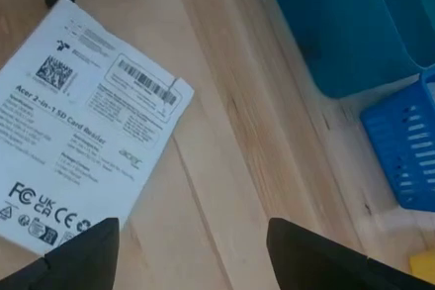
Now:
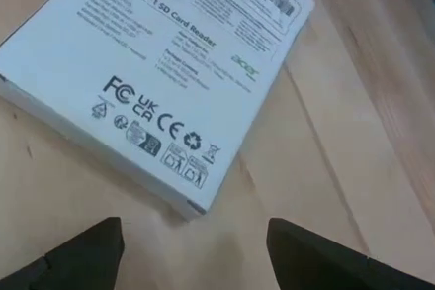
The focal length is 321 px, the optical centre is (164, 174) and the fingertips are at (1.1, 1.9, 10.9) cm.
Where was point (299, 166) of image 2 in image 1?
[178, 229]
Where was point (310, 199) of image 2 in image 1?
[186, 253]
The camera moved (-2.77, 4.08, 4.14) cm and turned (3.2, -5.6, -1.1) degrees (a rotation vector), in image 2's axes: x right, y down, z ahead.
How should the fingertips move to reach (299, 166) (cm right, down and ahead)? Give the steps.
Same point in image 1: (178, 229)
Lens distortion: small
Without the rotation = (178, 229) rotated by (-3.2, 5.6, 1.1) degrees = (209, 249)
Parallax in x = 209 - 299 = -90 px
Pixels from centre = 209 - 164 = 45 px
Depth = (focal length * move right - pixels from centre * move ahead) / parallax = (321 * (-2.77) - 45 * 4.14) / (-90) = (-889.17 - 186.3) / (-90) = -1075.47 / (-90) = 11.9 cm
Right of the camera = (x - centre x) * depth / focal length = (299 - 164) * 11.9 / 321 = 5.0 cm
Down from the camera = (y - centre y) * depth / focal length = (166 - 174) * 11.9 / 321 = -0.3 cm
Offset = (right, down, depth) - fingertips = (5.0, -0.3, 11.9) - (1.1, 1.9, 10.9) = (3.9, -2.2, 1.0) cm
If I closed now, would that point be between the fingertips? no
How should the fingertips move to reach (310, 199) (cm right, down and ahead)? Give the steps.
Same point in image 1: (186, 253)
Lens distortion: small
Without the rotation = (186, 253) rotated by (-3.2, 5.6, 1.1) degrees = (217, 274)
Parallax in x = 217 - 310 = -93 px
Pixels from centre = 217 - 164 = 53 px
Depth = (focal length * move right - pixels from centre * move ahead) / parallax = (321 * (-2.77) - 53 * 4.14) / (-93) = (-889.17 - 219.42) / (-93) = -1108.59 / (-93) = 11.9 cm
Right of the camera = (x - centre x) * depth / focal length = (310 - 164) * 11.9 / 321 = 5.4 cm
Down from the camera = (y - centre y) * depth / focal length = (199 - 174) * 11.9 / 321 = 0.9 cm
Offset = (right, down, depth) - fingertips = (5.4, 0.9, 11.9) - (1.1, 1.9, 10.9) = (4.3, -1.0, 1.0) cm
If I closed now, would that point be between the fingertips? maybe
